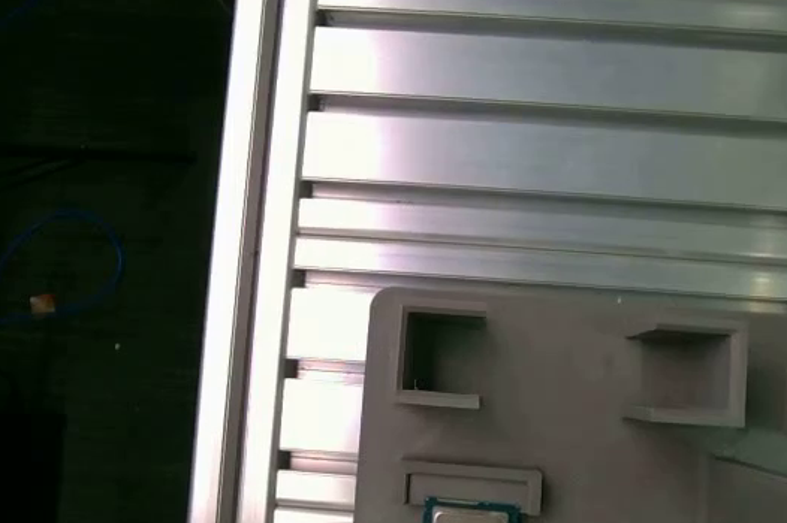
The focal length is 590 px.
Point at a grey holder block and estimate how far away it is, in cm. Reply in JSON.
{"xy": [470, 483], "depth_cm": 23.7}
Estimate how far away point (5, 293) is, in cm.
113.2
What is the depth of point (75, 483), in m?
1.106
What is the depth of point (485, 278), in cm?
25.8
